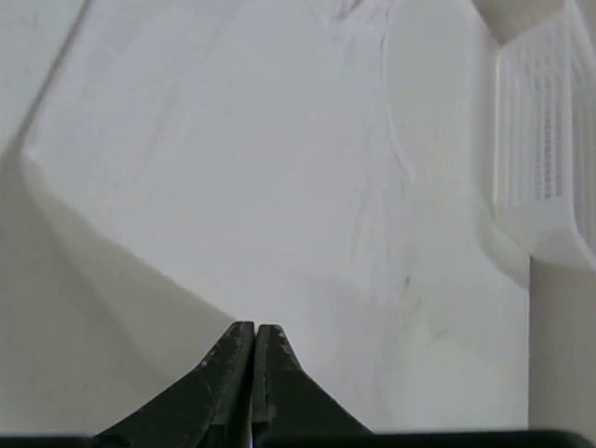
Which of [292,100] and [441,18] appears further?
[441,18]

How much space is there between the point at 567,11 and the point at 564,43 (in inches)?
2.00

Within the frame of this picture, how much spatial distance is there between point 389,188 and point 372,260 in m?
0.080

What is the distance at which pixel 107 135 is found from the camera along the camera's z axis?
0.316 metres

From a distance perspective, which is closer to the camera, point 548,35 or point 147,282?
point 147,282

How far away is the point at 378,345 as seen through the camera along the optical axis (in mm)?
511

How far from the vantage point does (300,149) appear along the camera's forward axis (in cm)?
45.4

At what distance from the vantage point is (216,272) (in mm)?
367

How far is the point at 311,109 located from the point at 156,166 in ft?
0.564

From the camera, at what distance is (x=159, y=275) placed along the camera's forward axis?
0.331 metres

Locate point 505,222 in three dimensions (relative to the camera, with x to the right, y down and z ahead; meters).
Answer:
(0.270, -0.001, 0.761)

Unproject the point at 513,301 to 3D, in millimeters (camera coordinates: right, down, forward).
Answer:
(298, 109, 801)

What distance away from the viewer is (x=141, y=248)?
1.062 feet

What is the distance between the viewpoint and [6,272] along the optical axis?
0.261 meters

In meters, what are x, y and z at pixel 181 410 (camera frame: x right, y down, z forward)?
(-0.018, 0.028, 0.085)

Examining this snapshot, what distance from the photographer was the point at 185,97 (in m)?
0.365

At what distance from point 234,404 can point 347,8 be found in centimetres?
50.1

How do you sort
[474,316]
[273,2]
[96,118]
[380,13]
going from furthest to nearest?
[474,316] → [380,13] → [273,2] → [96,118]

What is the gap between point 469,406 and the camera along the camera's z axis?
0.652 m

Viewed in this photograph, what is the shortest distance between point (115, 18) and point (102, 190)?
10.1 cm

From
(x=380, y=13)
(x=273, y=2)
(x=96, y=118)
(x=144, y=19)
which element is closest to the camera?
(x=96, y=118)

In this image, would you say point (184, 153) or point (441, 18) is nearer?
point (184, 153)

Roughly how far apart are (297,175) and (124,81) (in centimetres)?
15.9
